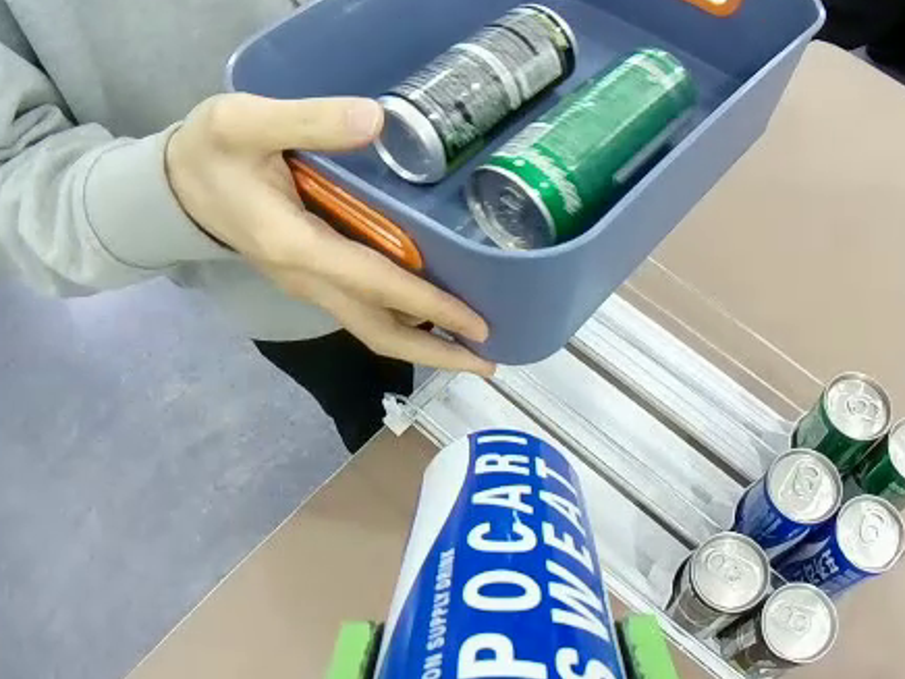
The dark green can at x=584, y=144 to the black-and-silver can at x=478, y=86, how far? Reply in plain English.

Close to 6.8 cm.

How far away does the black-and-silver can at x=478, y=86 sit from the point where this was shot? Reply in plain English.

Somewhere near 34.4 cm.

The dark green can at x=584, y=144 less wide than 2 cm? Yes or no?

No

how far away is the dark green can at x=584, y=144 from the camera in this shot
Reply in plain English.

It's roughly 32.0 cm from the lens.

